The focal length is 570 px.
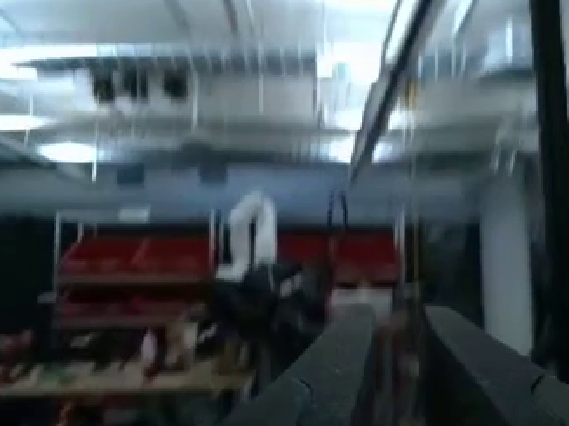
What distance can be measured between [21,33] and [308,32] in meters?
1.799

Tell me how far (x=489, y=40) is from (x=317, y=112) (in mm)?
1397

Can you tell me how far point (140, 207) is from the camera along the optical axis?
4.796 meters

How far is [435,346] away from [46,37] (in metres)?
4.166

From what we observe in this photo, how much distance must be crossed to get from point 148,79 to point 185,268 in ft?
4.561

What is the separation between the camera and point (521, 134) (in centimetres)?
461.4

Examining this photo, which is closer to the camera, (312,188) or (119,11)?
(119,11)

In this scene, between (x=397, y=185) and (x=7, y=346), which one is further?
(x=397, y=185)

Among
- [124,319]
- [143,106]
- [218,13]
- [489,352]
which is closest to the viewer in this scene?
[489,352]

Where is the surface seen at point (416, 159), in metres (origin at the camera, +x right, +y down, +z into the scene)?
(1.135, -0.460, 4.740)

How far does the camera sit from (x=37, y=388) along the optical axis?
112.21 inches

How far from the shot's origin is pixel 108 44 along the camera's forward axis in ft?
12.527

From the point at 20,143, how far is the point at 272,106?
210.1 centimetres

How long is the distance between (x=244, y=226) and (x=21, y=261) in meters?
1.684

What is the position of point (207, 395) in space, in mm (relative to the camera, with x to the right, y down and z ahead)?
(-393, 958, 2982)

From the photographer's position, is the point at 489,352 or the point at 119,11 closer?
the point at 489,352

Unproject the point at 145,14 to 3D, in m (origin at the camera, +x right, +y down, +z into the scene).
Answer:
(-0.817, -1.183, 3.535)

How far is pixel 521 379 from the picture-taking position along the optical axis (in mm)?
69

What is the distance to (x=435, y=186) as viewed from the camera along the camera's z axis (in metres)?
4.658

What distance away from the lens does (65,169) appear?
4883 millimetres

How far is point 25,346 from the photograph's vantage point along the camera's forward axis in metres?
3.161

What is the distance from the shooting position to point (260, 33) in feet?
11.861

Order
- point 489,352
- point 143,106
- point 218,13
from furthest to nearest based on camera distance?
point 143,106
point 218,13
point 489,352
